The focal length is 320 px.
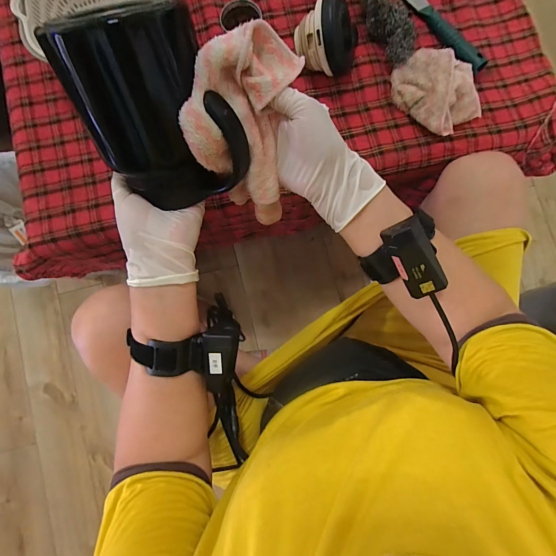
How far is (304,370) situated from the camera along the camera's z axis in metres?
0.523

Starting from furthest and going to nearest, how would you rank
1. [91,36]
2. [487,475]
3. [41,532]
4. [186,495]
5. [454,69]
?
[41,532]
[454,69]
[186,495]
[91,36]
[487,475]

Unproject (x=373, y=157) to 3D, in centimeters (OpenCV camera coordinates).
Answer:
(13.6, -17.1, 45.2)

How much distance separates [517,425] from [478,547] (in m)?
0.094

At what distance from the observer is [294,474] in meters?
0.244

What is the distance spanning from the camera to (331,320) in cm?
47.0

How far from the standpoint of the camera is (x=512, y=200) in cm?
39.8

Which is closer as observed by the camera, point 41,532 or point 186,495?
point 186,495

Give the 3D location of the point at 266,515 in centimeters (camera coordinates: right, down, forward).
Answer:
(-0.8, 16.6, 22.2)

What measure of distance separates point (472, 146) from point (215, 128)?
1.273 feet

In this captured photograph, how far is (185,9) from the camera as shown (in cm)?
25.3

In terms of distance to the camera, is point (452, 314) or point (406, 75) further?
point (406, 75)

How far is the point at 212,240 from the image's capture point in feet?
1.852

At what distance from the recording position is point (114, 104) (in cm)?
26.5

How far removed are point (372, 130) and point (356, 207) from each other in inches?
8.53

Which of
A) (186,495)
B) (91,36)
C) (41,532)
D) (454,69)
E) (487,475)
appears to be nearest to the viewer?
(487,475)

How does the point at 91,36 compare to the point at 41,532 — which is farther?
the point at 41,532

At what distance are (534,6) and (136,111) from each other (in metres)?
1.327

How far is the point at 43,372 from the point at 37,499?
317mm

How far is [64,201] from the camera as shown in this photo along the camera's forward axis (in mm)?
440

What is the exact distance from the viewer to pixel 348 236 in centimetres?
32.8

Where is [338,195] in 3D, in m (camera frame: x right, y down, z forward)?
(0.058, -0.079, 0.307)

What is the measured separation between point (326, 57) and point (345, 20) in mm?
50
